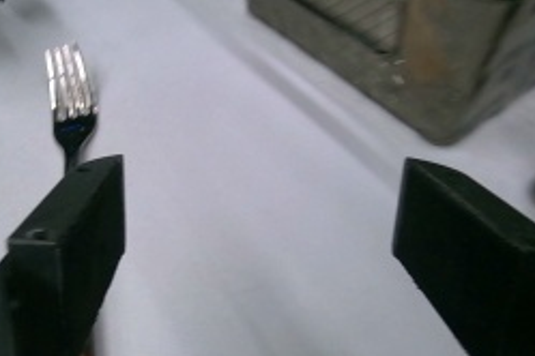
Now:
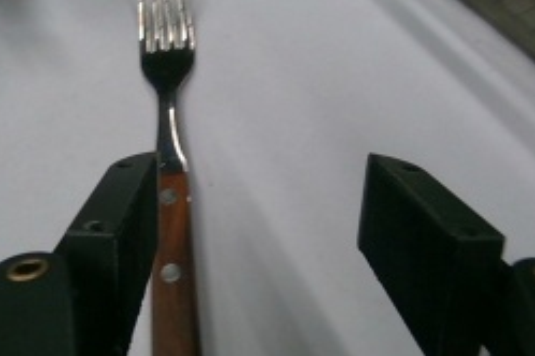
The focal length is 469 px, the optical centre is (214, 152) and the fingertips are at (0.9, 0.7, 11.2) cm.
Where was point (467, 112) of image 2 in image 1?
[313, 137]
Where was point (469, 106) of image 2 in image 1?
[315, 132]
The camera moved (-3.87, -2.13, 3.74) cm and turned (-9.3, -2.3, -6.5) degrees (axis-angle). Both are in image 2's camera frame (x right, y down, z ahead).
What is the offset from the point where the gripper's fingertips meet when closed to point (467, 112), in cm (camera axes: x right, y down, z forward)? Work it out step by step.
Same point in image 1: (313, 137)
Lens distortion: small
Corrected for the turn = (313, 137) rotated by (9.3, 2.3, 6.5) degrees = (340, 72)
Shift in x = 340 − 467 = -127 px
Pixels from centre = 340 − 214 = 126 px
Depth = (focal length × move right − pixels from centre × move ahead) / shift = (469 × (-3.87) − 126 × 3.74) / (-127) = (-1815.03 − 471.24) / (-127) = -2286.27 / (-127) = 18.0 cm
Right of the camera = (x − centre x) × depth / focal length = (467 − 214) × 18.0 / 469 = 9.7 cm
Down from the camera = (y − centre y) × depth / focal length = (112 − 152) × 18.0 / 469 = -1.5 cm
From the fingertips = (right, down, depth) − fingertips = (9.7, -1.5, 18.0) − (0.9, 0.7, 11.2) = (8.8, -2.2, 6.8) cm
If I closed now, would that point be between the fingertips? no
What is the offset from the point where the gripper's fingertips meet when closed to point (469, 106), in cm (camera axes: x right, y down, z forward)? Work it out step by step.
Same point in image 1: (315, 132)
Lens distortion: small
Corrected for the turn = (315, 132) rotated by (9.3, 2.3, 6.5) degrees = (343, 67)
Shift in x = 343 − 469 = -126 px
Pixels from centre = 343 − 214 = 129 px
Depth = (focal length × move right − pixels from centre × move ahead) / shift = (469 × (-3.87) − 129 × 3.74) / (-126) = (-1815.03 − 482.46) / (-126) = -2297.49 / (-126) = 18.2 cm
Right of the camera = (x − centre x) × depth / focal length = (469 − 214) × 18.2 / 469 = 9.9 cm
Down from the camera = (y − centre y) × depth / focal length = (106 − 152) × 18.2 / 469 = -1.8 cm
From the fingertips = (right, down, depth) − fingertips = (9.9, -1.8, 18.2) − (0.9, 0.7, 11.2) = (9.0, -2.5, 7.0) cm
If I closed now, would that point be between the fingertips? no
